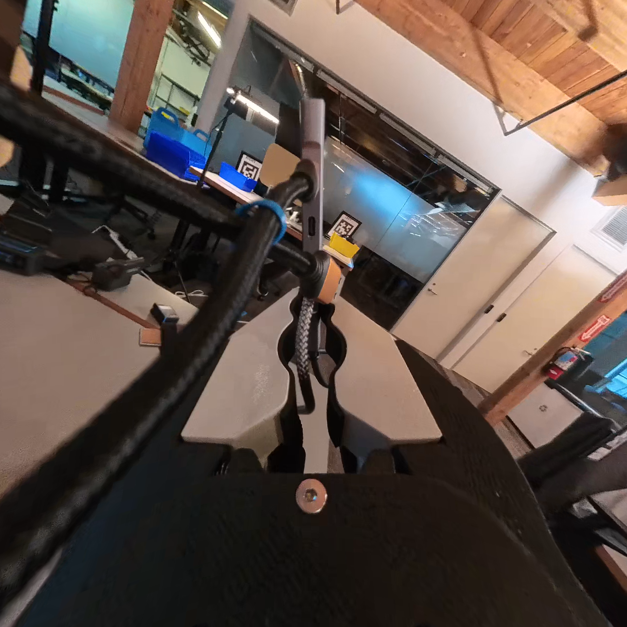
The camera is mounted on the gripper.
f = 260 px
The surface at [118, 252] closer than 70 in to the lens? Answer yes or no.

Yes.

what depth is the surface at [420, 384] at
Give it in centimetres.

7.8 cm.

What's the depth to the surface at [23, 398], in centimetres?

35.8 cm.

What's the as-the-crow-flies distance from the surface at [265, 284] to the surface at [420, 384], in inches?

102.0 in.

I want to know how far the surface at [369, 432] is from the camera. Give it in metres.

0.066 m.

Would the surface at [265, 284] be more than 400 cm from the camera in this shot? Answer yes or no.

No.

